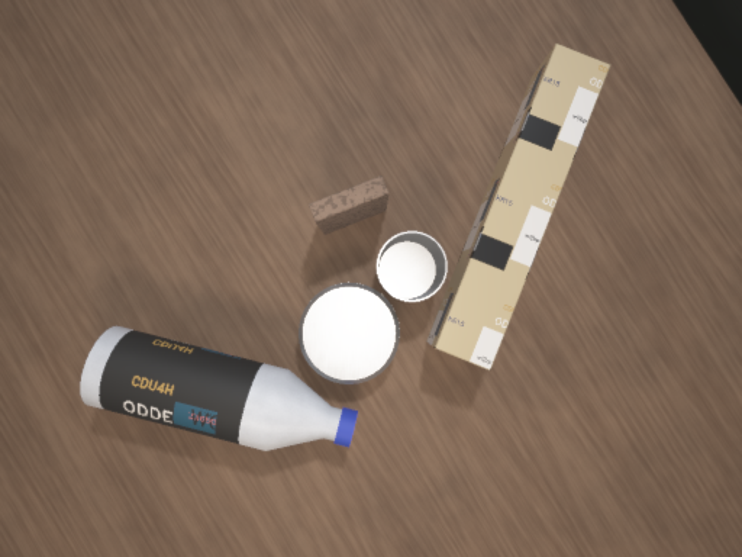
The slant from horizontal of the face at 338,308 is 0 deg.
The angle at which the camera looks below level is 88 deg.
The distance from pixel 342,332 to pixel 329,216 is 0.101 meters.
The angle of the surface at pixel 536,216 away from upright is 90 deg.
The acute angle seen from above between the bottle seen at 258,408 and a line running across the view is 14 deg.
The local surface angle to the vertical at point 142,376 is 78 deg.
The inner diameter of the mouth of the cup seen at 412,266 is 0.053 meters.
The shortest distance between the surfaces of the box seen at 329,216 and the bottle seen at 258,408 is 0.119 meters.
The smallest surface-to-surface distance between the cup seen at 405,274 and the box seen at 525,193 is 0.012 meters.
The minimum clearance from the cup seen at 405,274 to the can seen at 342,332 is 0.005 meters.
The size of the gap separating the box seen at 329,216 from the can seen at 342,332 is 0.047 meters.
